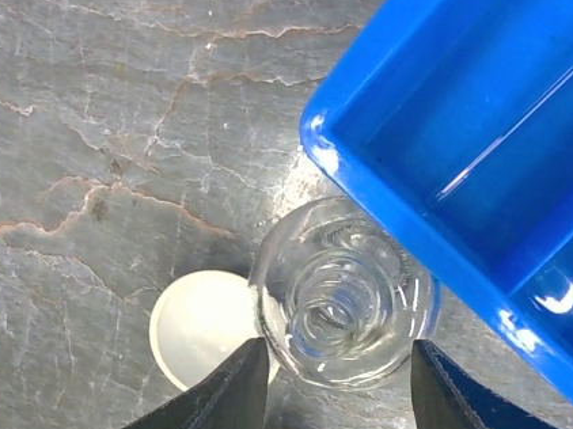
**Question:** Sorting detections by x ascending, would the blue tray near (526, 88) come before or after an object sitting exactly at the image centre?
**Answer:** After.

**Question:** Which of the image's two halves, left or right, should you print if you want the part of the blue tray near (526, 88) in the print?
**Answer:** Right.

